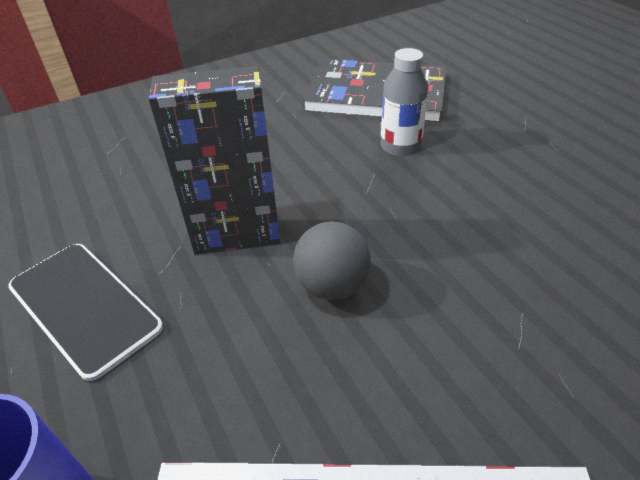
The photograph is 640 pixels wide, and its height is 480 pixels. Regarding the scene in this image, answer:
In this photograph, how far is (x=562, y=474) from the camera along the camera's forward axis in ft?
1.165

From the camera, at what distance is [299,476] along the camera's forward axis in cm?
36.0

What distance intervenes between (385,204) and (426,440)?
264 mm

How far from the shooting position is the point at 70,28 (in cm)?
171.7

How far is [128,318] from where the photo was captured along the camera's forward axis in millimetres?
455

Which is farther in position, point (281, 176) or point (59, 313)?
point (281, 176)

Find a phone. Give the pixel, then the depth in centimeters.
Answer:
(85,310), 46.3 centimeters

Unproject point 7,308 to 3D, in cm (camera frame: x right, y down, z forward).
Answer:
(-28.9, 6.3, 47.8)

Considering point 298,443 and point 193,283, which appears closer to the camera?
point 298,443

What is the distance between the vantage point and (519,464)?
1.185 ft

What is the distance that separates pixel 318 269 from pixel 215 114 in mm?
150

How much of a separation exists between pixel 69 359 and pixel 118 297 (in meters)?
0.068

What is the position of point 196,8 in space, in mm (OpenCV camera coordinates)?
(-678, -1271, 2843)

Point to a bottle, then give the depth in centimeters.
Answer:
(404,104), 57.9 centimeters

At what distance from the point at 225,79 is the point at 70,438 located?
0.299 metres

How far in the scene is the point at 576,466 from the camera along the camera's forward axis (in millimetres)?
359

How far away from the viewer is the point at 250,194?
476 mm

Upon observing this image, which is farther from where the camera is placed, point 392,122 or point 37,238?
point 392,122

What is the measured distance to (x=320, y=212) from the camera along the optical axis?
559mm
